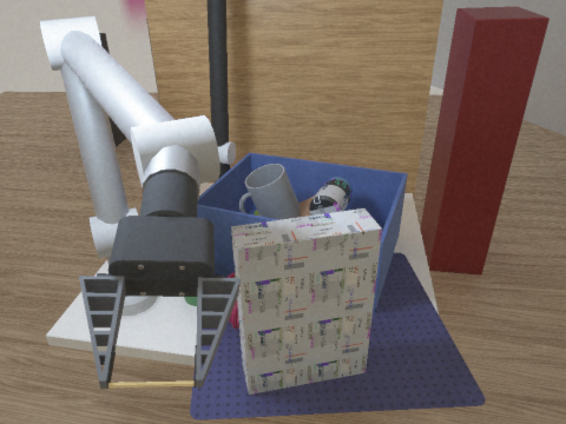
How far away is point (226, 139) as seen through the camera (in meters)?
1.127

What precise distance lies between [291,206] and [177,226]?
0.573 meters

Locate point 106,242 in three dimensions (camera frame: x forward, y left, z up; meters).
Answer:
(0.794, 0.324, -0.056)

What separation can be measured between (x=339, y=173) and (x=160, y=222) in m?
0.746

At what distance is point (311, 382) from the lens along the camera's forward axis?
2.438 feet

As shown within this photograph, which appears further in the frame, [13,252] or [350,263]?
[13,252]

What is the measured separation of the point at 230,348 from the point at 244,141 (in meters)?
0.707

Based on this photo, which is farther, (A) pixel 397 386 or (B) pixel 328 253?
(A) pixel 397 386

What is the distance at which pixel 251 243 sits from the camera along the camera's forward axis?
59.0 centimetres

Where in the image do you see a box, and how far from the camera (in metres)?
(305,297), 0.647 metres

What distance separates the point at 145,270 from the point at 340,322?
0.398m

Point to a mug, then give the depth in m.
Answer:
(272, 194), 0.923 m

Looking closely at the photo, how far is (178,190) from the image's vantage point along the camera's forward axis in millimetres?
432

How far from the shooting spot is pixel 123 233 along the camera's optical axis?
38.1cm

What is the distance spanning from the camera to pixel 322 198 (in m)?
0.915

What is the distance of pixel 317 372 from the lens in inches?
28.93

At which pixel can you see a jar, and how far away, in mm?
(331,197), 914 mm

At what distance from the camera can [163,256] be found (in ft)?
1.208

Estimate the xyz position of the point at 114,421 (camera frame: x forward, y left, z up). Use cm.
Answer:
(157.3, 60.9, -76.0)
